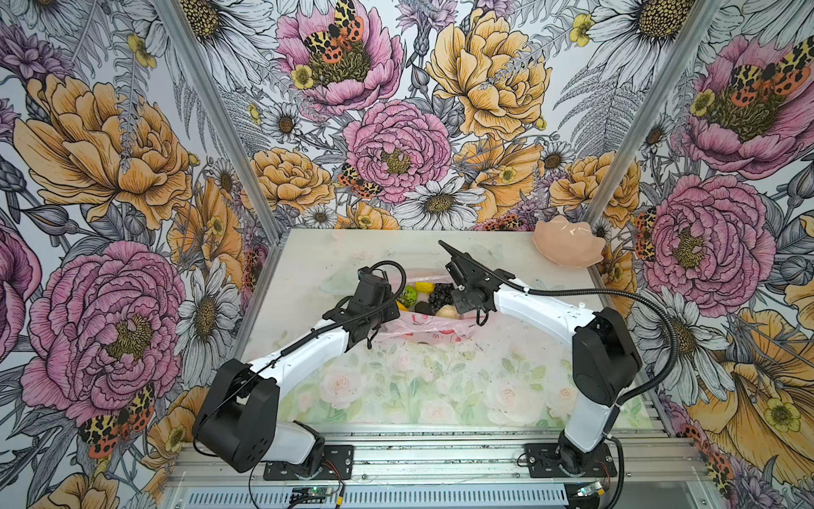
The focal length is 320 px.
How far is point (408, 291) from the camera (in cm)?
98.5
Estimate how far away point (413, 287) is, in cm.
102.4
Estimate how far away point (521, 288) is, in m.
0.614
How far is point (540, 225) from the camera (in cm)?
122.0
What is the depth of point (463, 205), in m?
1.180
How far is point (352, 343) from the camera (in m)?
0.633
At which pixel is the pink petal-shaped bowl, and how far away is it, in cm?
(570, 243), 121.0 cm
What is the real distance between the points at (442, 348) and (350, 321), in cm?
42.3
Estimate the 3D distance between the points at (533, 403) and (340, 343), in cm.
56.1
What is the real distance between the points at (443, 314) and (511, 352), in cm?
22.5
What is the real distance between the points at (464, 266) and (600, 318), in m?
0.291
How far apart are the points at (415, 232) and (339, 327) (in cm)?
73.9
